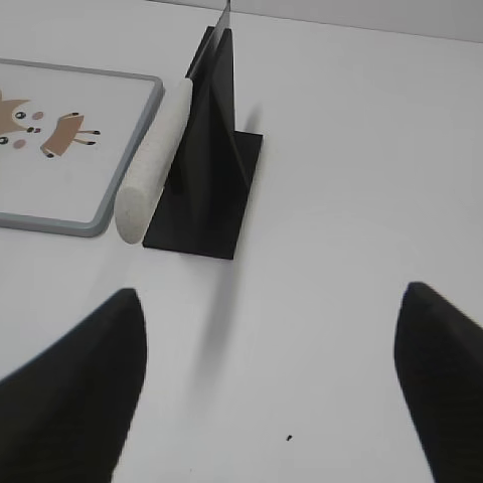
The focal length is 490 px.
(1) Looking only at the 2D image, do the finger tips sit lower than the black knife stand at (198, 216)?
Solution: Yes.
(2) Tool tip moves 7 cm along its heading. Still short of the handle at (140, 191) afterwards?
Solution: yes
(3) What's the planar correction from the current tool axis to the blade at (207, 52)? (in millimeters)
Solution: Aligning the claw with the blade at (207, 52) in the gripper's frame takes 46 mm left and 35 mm up.
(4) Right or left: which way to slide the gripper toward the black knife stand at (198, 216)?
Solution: left
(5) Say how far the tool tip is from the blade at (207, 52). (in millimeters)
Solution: The fingertips are 308 mm from the blade at (207, 52).
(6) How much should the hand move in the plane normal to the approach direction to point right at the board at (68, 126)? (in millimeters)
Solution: The in-plane displacement from the gripper axis to the board at (68, 126) amounts to 197 mm left and 43 mm down.
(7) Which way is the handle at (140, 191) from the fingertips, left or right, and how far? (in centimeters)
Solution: It's 6.9 cm left.
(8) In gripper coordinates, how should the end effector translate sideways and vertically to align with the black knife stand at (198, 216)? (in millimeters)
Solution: In gripper coordinates, pointing the fingers straight at the black knife stand at (198, 216) calls for a shift of 56 mm left and 85 mm down.
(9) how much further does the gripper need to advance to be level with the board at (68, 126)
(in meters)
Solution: 0.393 m forward.
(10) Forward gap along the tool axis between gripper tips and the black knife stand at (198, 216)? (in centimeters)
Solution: 26.3 cm.
